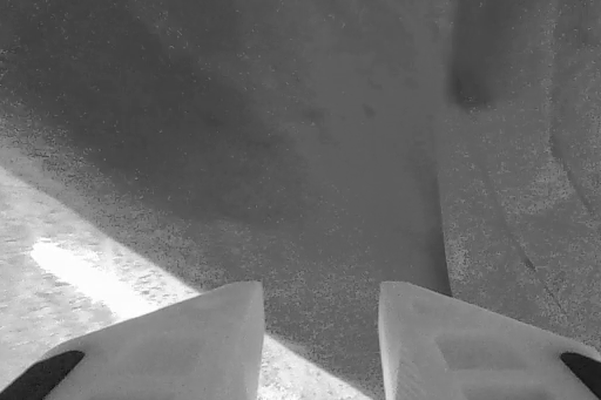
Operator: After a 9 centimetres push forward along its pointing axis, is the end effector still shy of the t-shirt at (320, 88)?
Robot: No
